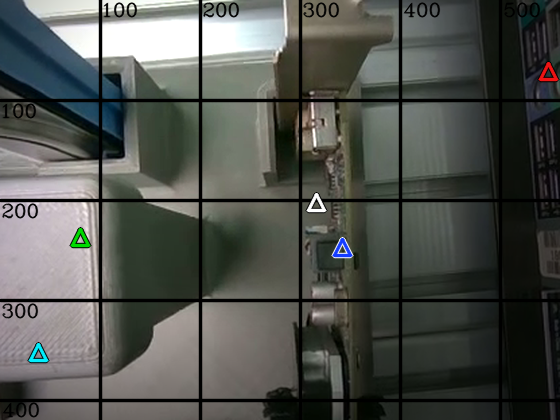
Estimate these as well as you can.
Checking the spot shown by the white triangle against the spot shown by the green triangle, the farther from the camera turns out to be the spot shown by the white triangle.
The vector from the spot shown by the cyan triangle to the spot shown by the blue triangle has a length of 9 centimeters.
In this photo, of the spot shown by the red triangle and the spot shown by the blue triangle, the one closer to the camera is the spot shown by the blue triangle.
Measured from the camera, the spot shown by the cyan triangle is 7 centimeters away.
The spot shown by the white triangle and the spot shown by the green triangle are 15 centimeters apart.
